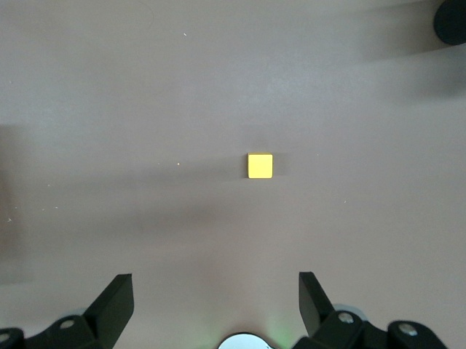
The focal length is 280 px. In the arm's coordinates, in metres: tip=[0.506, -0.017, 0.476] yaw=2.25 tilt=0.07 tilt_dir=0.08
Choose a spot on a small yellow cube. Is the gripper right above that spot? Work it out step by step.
Small yellow cube: at (259, 161)
Going straight down, the gripper lands at: (236, 164)
Gap right in the image ≈ 0.049 m
Gap up in the image ≈ 0.011 m
Image right, in the arm's axes = (cos(yaw), sin(yaw)) = (cos(2.25), sin(2.25)) = (-0.628, 0.778)
Image up, in the arm's axes = (-sin(yaw), cos(yaw)) = (-0.778, -0.628)
Move = gap right × image right + gap up × image up = 0.049 × (-0.628, 0.778) + 0.011 × (-0.778, -0.628) = (-0.039, 0.031) m
Goal = tip + move = (0.506, -0.017) + (-0.039, 0.031) = (0.467, 0.014) m
Distance to move = √((-0.039)² + 0.031²) = 0.050 m
Lined up (within 0.02 m)? 0.050 ≥ 0.02, so no
